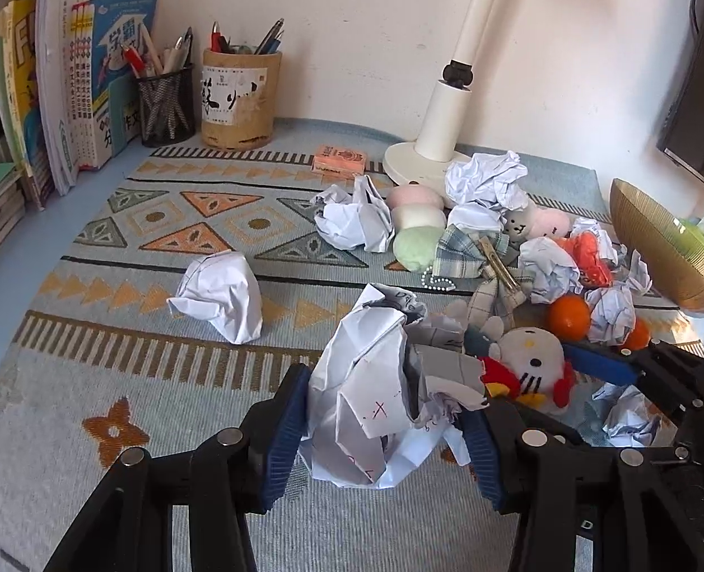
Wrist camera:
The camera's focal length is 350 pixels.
Camera-to-crumpled paper ball at pixel <377, 389> range? Answer in metres. 0.094
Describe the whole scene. A table covered with a geometric patterned cloth holds several crumpled white papers and a pile of small plush toys, with some orange fruit among them. Books and two pen holders stand at the back left, and a white stand rises near the wall. Black gripper jaws reach in from the bottom around one of the crumpled papers.
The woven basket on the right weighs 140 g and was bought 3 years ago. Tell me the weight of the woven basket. 140 g
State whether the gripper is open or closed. The gripper is open, with its jaws spread apart on either side of a crumpled piece of paper.
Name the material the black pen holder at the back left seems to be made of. Black metal mesh
